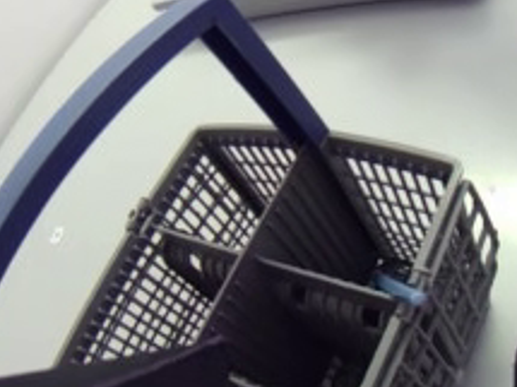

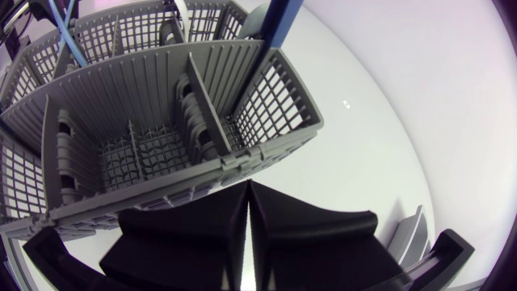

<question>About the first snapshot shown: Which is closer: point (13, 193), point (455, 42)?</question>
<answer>point (13, 193)</answer>
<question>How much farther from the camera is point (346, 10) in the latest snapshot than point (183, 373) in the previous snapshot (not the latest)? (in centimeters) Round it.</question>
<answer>37 centimetres</answer>
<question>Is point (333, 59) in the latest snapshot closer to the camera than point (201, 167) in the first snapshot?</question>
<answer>no</answer>
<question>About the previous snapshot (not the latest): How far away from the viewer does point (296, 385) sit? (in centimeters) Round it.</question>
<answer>27 centimetres</answer>
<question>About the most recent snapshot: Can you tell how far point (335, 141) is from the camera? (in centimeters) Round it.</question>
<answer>28 centimetres</answer>
